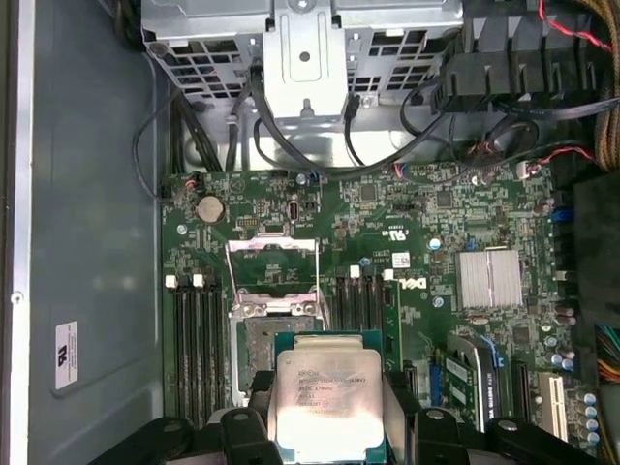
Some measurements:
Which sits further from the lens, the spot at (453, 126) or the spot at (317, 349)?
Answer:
The spot at (453, 126) is deeper.
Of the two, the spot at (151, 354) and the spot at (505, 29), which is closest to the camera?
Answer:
The spot at (505, 29) is in front.
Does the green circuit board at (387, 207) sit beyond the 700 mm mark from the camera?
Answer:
no
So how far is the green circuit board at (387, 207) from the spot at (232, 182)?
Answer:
Around 122 mm.
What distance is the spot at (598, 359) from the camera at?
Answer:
Maybe 264 mm.
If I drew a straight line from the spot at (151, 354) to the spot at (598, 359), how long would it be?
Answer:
roughly 315 mm
